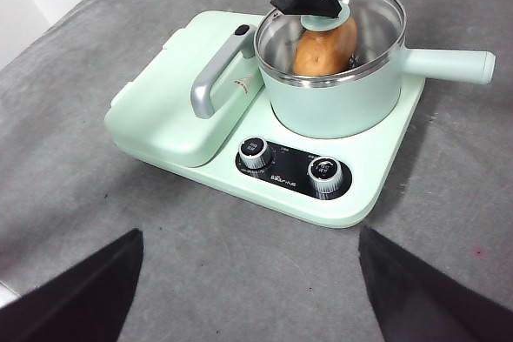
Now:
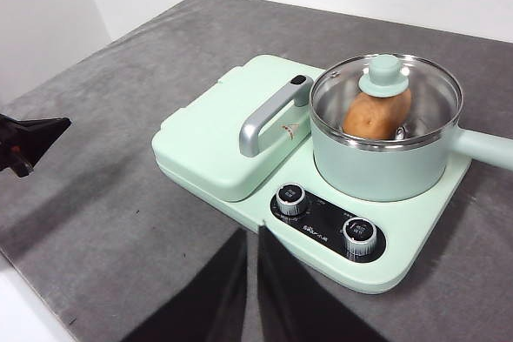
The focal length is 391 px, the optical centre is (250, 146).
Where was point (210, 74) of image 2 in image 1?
[156, 42]
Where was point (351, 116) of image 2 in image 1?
[299, 56]
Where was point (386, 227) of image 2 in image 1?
[350, 161]
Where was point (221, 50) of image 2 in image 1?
[164, 16]
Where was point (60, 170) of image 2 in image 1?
[19, 169]
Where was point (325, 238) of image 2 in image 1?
[293, 184]
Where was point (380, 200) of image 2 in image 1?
[341, 136]
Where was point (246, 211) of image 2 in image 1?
[213, 174]
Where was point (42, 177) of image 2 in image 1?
[1, 181]
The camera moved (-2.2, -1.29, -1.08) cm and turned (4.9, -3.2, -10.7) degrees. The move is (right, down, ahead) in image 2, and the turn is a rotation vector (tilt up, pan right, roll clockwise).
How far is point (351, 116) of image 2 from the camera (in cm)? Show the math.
Same point in image 1: (299, 56)
Lens distortion: small
Without the rotation = (299, 56) rotated by (-4.9, 3.2, 10.7) degrees = (333, 102)
Shift in x = 333 - 351 = -18 px
Pixels from centre = 333 - 250 = 83 px
Depth = (focal length * move right - pixels from centre * move ahead) / shift = (391 * (-2.2) - 83 * (-1.08)) / (-18) = (-860.2 - (-89.64)) / (-18) = -770.56 / (-18) = 42.8 cm
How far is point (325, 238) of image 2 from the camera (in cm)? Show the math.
Same point in image 1: (293, 184)
Lens distortion: small
Without the rotation = (293, 184) rotated by (-4.9, 3.2, 10.7) degrees = (305, 228)
Shift in x = 305 - 325 = -20 px
Pixels from centre = 305 - 250 = 55 px
Depth = (focal length * move right - pixels from centre * move ahead) / shift = (391 * (-2.2) - 55 * (-1.08)) / (-20) = (-860.2 - (-59.4)) / (-20) = -800.8 / (-20) = 40.0 cm
